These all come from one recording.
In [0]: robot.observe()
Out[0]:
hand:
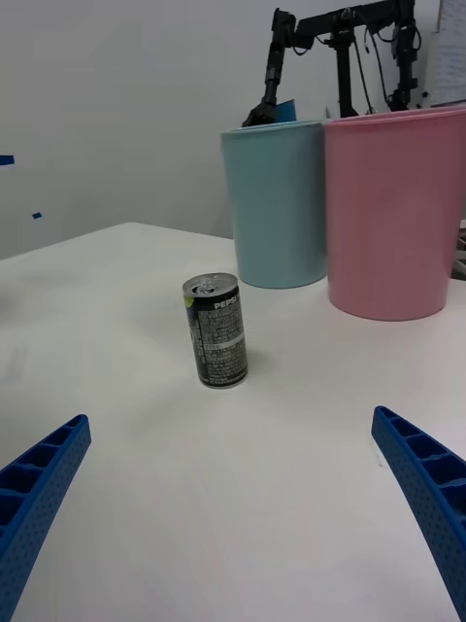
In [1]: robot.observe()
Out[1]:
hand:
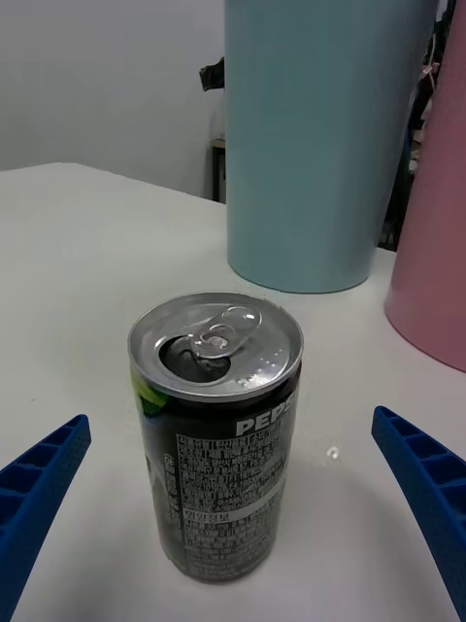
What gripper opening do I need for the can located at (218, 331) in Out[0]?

About 0.051 meters, judging by the image.

